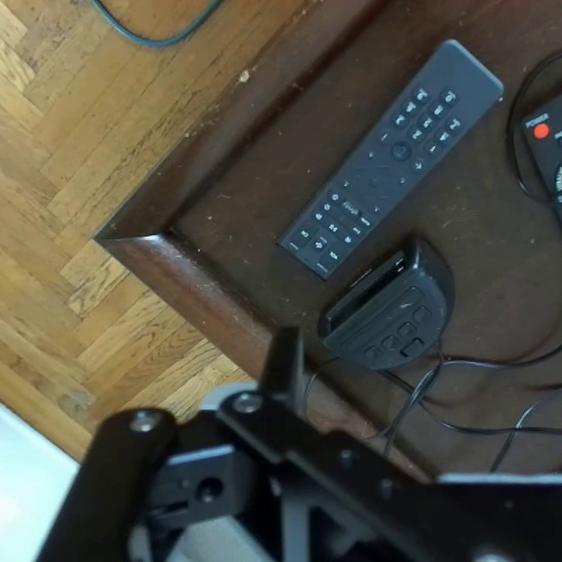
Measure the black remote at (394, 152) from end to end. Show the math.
True size ≈ 17.0 cm
Endpoints: (297, 258), (478, 62)
Apparent size = √((478 − 297)² + (258 − 62)²) = 267 px
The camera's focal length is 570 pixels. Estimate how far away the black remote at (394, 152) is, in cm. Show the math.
Distance from the camera = focal length × true size ÷ apparent size = 570 × 17.0 ÷ 267 = 36.3 cm
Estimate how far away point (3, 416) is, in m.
1.46
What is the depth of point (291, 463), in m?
0.09
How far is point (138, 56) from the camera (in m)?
1.03
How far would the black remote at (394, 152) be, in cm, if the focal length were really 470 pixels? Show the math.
Distance from the camera = focal length × true size ÷ apparent size = 470 × 17.0 ÷ 267 = 29.9 cm
